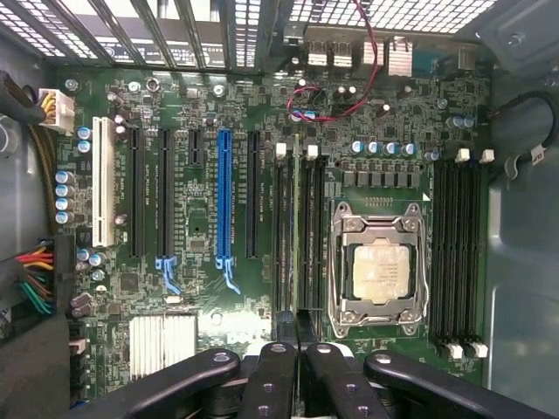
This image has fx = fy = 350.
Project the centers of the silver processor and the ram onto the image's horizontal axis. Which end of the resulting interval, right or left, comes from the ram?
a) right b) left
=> b) left
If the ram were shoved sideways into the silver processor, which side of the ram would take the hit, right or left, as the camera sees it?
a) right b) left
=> a) right
